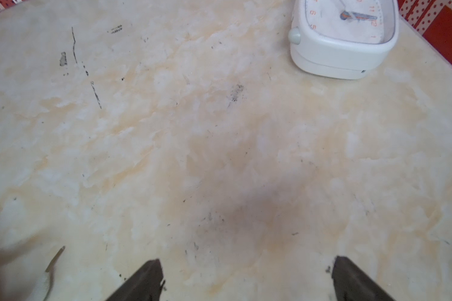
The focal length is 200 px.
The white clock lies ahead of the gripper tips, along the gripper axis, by 0.138 m.
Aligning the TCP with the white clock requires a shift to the right.
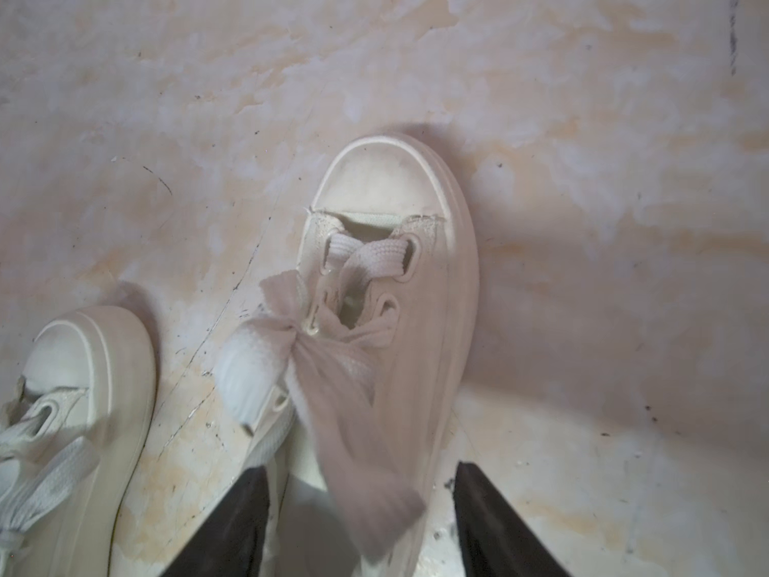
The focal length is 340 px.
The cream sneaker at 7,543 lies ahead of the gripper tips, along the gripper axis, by 0.044 m.
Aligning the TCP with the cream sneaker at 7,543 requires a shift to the left.
